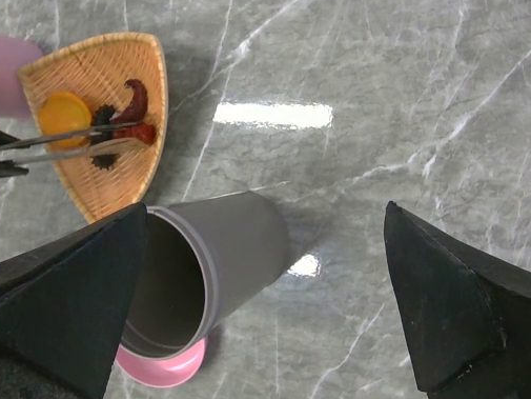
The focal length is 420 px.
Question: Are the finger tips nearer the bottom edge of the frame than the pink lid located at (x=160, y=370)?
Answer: No

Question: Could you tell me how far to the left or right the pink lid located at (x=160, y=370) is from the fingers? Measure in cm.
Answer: Left: 12.6 cm

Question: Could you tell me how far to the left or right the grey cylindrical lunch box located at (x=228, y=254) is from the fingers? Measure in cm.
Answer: Left: 3.0 cm

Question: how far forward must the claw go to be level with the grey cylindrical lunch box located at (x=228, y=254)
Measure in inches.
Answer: 2.2 in

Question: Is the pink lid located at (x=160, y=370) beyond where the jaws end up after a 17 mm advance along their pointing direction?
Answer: Yes

